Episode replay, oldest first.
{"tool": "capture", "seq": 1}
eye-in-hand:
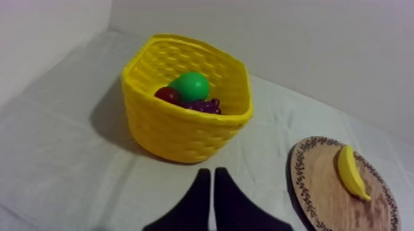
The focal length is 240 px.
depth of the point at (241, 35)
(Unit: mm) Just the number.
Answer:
634
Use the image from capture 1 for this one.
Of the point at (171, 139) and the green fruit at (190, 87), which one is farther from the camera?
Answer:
green fruit at (190, 87)
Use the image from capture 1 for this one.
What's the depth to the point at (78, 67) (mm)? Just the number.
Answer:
487
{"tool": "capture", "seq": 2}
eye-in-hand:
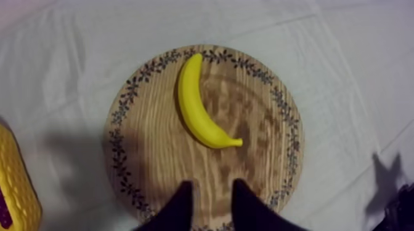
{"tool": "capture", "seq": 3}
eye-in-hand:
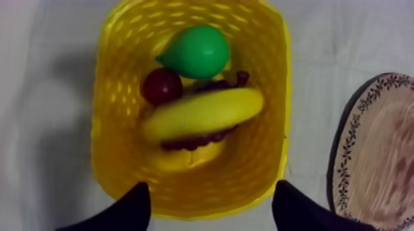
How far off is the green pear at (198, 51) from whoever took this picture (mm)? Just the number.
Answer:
267
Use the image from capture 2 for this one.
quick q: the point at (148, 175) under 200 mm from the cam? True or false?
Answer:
False.
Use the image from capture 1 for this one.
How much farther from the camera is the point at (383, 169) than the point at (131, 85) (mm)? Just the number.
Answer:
223
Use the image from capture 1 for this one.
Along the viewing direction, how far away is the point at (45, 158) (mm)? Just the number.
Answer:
290
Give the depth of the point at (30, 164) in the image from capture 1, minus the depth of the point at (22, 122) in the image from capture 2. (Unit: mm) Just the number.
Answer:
-76
